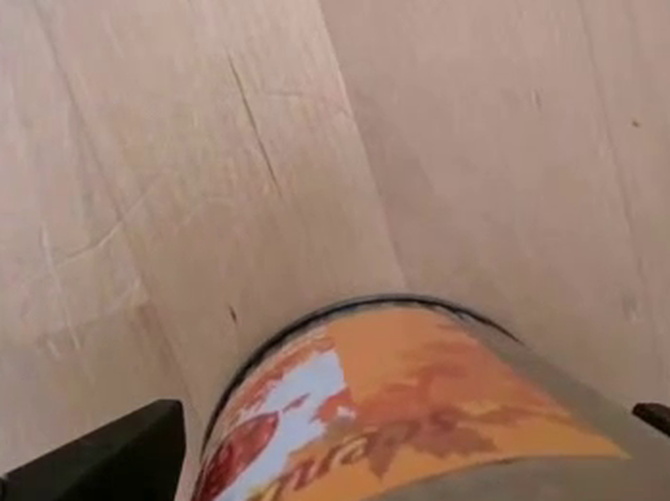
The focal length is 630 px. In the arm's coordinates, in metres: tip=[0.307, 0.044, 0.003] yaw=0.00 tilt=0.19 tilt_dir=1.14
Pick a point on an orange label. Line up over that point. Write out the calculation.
Orange label: at (382, 405)
Where the gripper would land: (416, 428)
Error right in the picture ≈ -0.010 m
Error up in the picture ≈ 0.014 m
Picture right, in the arm's axes = (cos(yaw), sin(yaw)) = (cos(0.00), sin(0.00)) = (1.000, 0.000)
Picture up, in the arm's axes = (-sin(yaw), cos(yaw)) = (0.000, 1.000)
Move = error right × picture right + error up × picture up = -0.010 × (1.000, 0.000) + 0.014 × (0.000, 1.000) = (-0.010, 0.014) m
Target = tip + move = (0.307, 0.044) + (-0.010, 0.014) = (0.297, 0.058) m
Distance to move = √((-0.010)² + 0.014²) = 0.017 m
Already lined up (within 0.02 m)? 0.017 < 0.02, so yes
